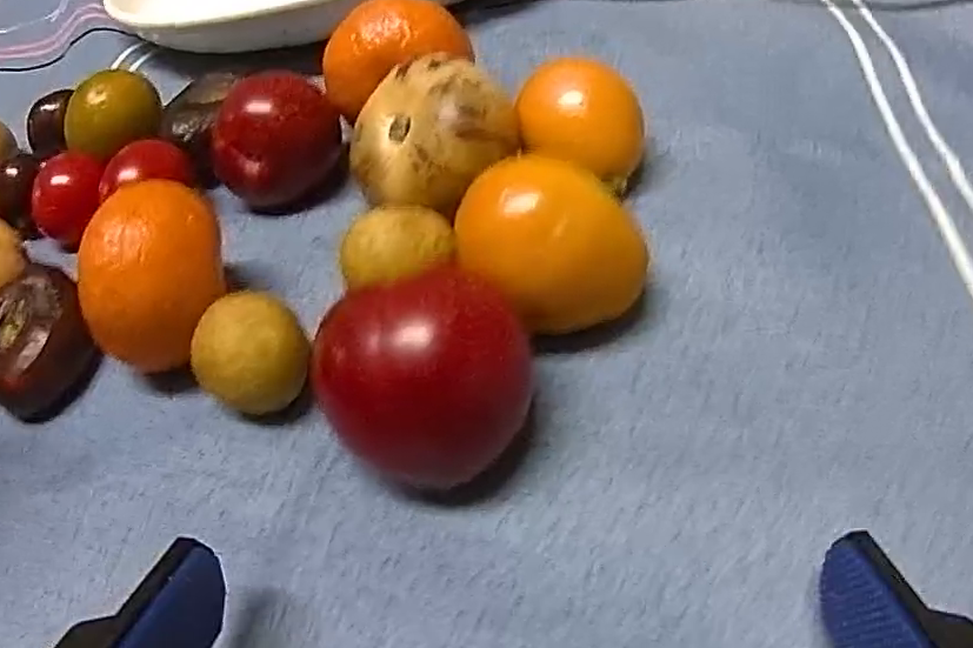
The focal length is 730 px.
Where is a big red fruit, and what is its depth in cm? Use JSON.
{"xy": [422, 372], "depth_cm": 11.8}
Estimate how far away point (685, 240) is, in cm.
17.5
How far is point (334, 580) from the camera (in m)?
0.128
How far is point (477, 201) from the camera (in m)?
0.149
